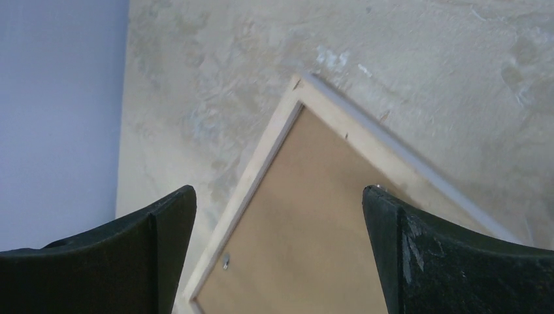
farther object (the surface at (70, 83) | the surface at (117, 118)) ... the surface at (117, 118)
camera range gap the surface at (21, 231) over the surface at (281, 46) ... 10.3 inches
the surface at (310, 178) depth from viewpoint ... 9.3 inches
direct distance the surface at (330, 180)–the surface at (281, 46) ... 4.7 inches
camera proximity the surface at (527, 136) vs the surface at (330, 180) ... the surface at (527, 136)
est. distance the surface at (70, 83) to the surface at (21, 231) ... 11.3 inches
